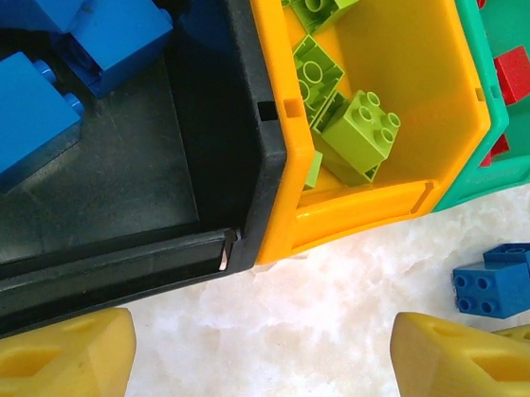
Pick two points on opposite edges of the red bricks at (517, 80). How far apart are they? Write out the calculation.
Real span ≈ 3.1 cm
Edge pixels: (506, 53), (524, 97)
Span in the image = sqrt((524 - 506)^2 + (97 - 53)^2) = 48 px
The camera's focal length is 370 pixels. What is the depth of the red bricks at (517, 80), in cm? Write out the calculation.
Distance from the camera = focal length * real span / span in the image = 370 * 3.1 / 48 = 23.9 cm
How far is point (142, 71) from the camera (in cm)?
18.7
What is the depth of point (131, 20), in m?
0.15
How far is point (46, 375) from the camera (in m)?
0.06
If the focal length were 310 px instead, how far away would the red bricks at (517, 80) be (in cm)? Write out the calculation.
Distance from the camera = focal length * real span / span in the image = 310 * 3.1 / 48 = 20.0 cm
